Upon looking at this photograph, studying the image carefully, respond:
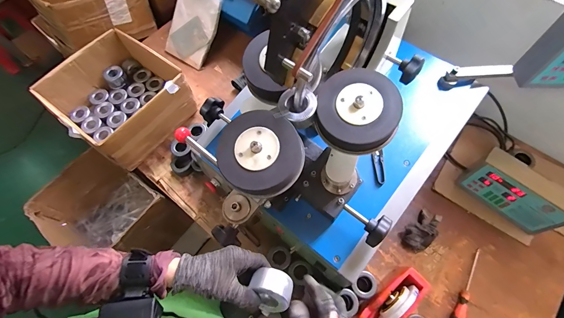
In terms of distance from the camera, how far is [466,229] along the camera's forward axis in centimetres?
76.7

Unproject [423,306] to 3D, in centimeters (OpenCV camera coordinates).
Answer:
(35.6, 37.1, 70.3)

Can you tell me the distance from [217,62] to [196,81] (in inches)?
4.20

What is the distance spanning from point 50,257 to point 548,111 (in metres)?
1.108

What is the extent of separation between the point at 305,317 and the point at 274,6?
1.153 feet

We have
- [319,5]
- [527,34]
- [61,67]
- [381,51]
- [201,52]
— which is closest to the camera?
[319,5]

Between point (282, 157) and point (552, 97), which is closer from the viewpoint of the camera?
point (282, 157)

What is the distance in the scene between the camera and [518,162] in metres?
0.689

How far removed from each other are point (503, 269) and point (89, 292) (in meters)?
0.891

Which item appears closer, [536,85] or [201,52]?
[536,85]

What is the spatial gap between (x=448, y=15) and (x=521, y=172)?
453 millimetres

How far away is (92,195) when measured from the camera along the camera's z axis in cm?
102.7

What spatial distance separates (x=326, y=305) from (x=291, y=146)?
0.223m

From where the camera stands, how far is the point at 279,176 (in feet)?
1.397

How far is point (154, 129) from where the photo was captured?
84.6 cm

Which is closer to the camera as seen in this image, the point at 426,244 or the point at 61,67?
the point at 426,244

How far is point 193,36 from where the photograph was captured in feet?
3.395

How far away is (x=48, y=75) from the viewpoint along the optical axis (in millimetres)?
836

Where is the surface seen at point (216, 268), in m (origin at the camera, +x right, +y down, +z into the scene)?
(-0.089, 0.149, 0.387)

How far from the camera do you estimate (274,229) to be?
71.0cm

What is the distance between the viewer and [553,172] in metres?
0.806

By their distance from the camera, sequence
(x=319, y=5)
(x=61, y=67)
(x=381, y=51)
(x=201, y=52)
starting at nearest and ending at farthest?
(x=319, y=5), (x=381, y=51), (x=61, y=67), (x=201, y=52)

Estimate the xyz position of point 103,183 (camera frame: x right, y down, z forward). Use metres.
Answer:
(-0.645, 0.088, 1.035)
